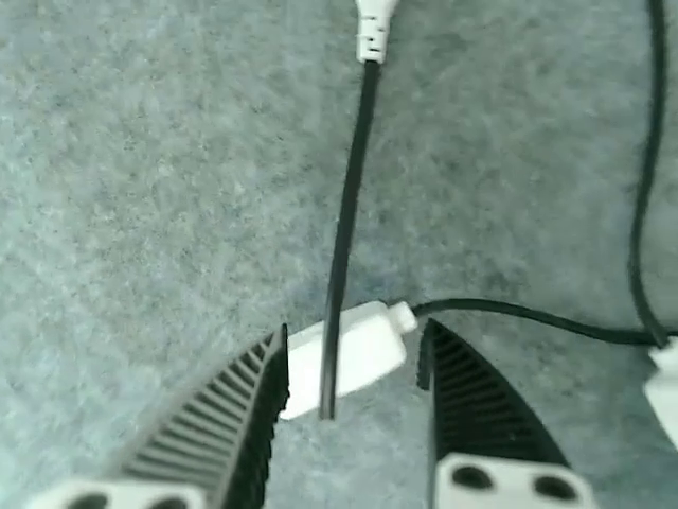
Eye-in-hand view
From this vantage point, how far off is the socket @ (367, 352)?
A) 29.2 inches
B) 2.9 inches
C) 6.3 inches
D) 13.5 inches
C
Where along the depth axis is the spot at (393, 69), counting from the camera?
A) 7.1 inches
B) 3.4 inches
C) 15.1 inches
A
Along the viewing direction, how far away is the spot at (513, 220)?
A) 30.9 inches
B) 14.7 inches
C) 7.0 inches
C
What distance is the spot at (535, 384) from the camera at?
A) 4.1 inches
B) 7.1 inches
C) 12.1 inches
B
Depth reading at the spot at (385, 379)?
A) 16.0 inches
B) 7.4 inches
B
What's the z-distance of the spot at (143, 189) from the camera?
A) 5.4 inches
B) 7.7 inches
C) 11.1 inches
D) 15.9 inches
B
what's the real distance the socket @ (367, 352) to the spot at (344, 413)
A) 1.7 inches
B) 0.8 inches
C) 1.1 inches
A
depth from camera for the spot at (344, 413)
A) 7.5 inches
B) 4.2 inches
A
